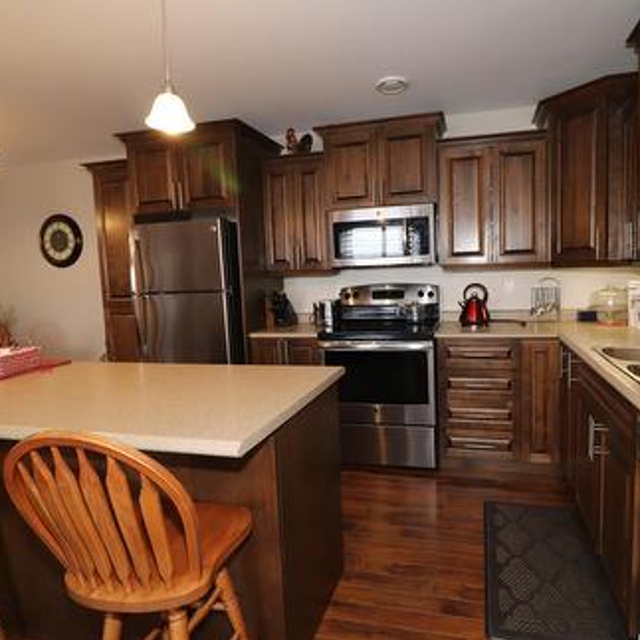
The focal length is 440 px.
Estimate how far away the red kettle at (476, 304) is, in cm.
311.7
